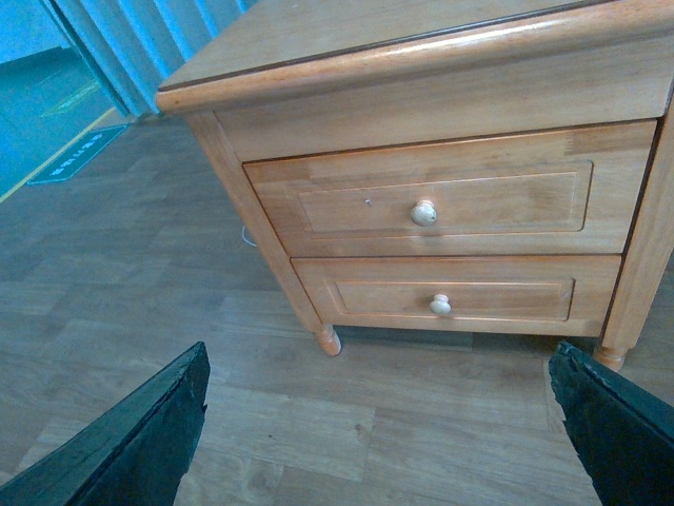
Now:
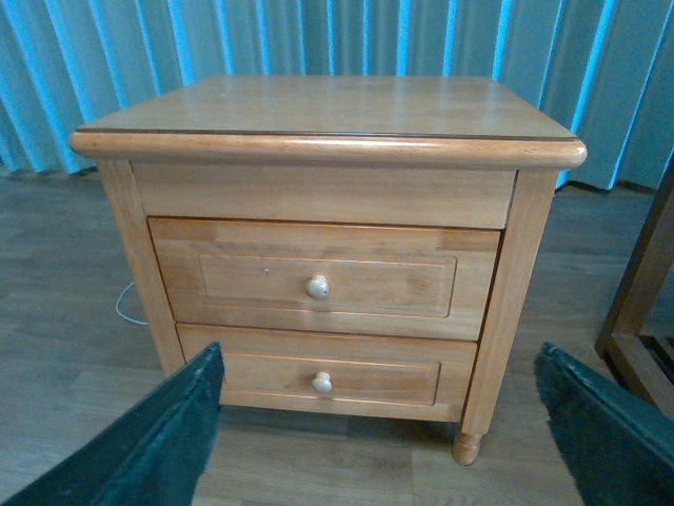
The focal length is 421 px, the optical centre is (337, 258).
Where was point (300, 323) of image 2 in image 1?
[410, 249]
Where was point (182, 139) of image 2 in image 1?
[256, 78]
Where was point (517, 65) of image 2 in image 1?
out of view
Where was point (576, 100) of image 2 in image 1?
out of view
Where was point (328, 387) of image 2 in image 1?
[446, 309]
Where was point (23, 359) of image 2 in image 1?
[180, 289]
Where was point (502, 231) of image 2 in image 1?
[660, 119]
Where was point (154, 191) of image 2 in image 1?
[242, 137]
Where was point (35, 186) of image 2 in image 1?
[158, 127]
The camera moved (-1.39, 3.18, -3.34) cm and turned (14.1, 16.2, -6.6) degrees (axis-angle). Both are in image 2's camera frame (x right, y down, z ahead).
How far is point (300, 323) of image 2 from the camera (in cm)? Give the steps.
Same point in image 1: (410, 249)
Lens distortion: small
With the camera's turn undone = (410, 249) rotated by (-14.1, -16.2, 6.6) degrees = (284, 356)
Disparity in y = 356 - 323 = 33 px
Pixels from centre = 356 - 258 = 98 px
Depth = (focal length * move down - pixels from centre * move ahead) / disparity = (421 * 3.18 - 98 * (-3.34)) / 33 = (1338.78 - (-327.32)) / 33 = 1666.1 / 33 = 50.5 cm
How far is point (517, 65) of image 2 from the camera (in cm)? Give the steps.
Same point in image 1: out of view, so can't triangulate
Estimated depth: about 138.0 cm
